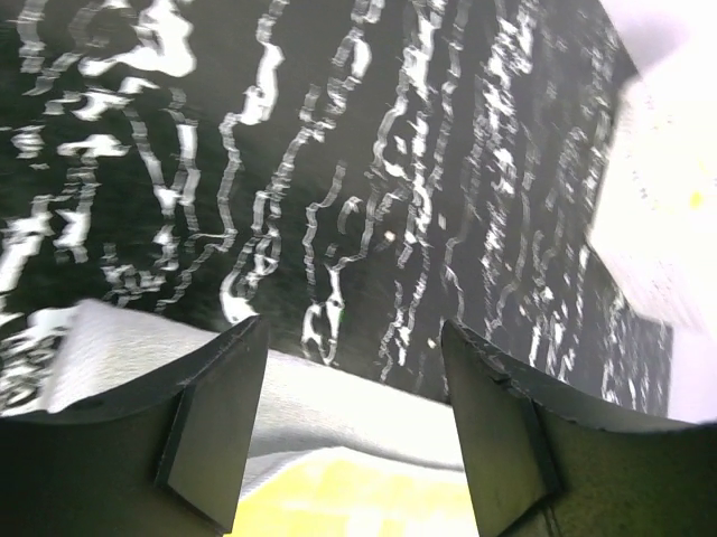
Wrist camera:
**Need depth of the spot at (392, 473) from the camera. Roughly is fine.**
29 cm

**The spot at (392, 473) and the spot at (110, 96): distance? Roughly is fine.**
27 cm

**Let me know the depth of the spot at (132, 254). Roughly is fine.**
20 cm

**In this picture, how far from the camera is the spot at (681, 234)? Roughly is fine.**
62 cm

